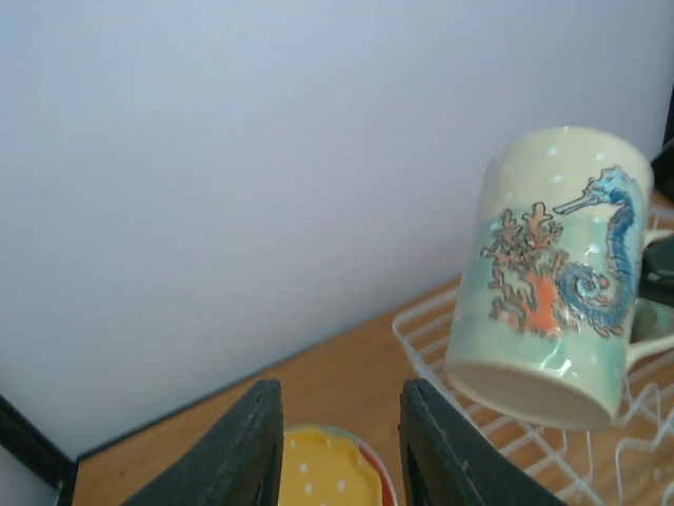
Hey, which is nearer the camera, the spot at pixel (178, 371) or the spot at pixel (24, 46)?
the spot at pixel (24, 46)
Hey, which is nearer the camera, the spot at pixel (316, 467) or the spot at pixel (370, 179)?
the spot at pixel (316, 467)
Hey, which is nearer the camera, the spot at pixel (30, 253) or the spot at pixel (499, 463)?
the spot at pixel (499, 463)
